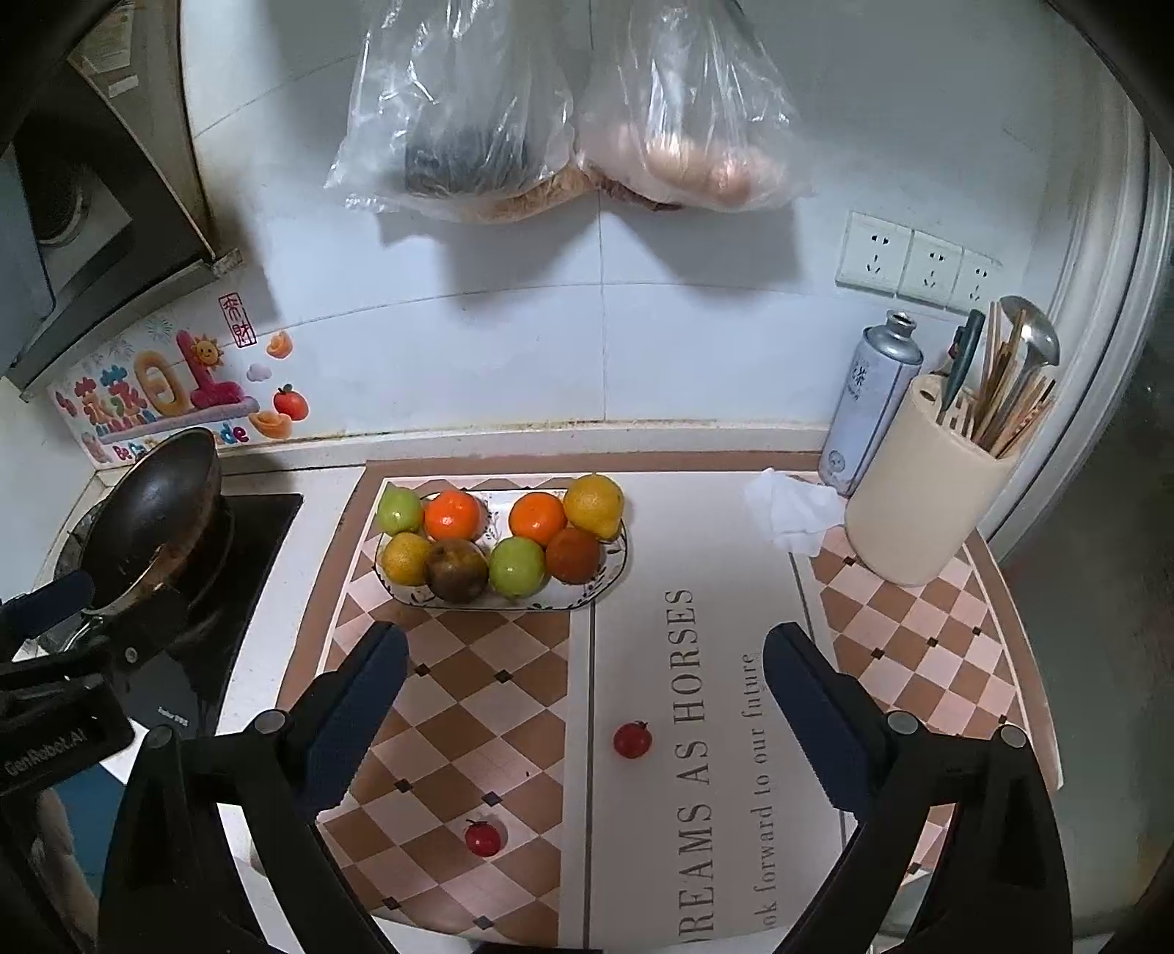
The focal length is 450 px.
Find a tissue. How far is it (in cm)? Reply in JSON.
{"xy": [792, 511], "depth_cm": 50.3}
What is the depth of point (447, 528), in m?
0.467
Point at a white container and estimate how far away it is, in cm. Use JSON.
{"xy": [927, 488], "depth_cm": 35.2}
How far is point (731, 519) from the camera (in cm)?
51.6
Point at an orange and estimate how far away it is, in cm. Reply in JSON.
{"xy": [454, 514], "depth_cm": 47.0}
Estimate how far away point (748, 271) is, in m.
0.412
